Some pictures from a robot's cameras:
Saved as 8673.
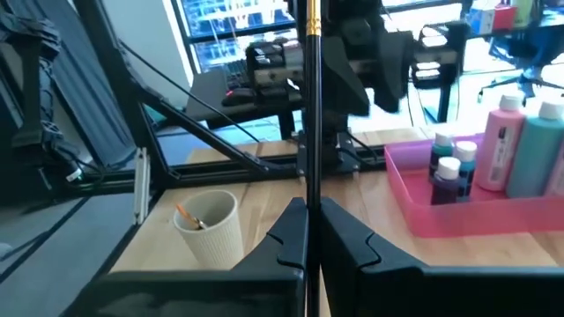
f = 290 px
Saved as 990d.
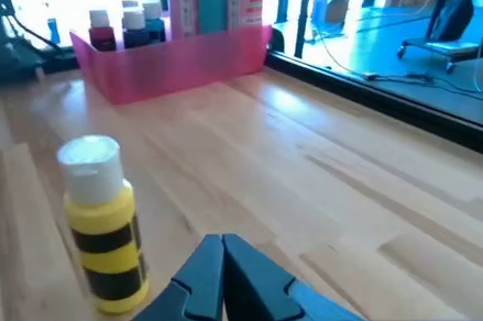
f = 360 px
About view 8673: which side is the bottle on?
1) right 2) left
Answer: 1
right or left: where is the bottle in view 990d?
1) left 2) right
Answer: 1
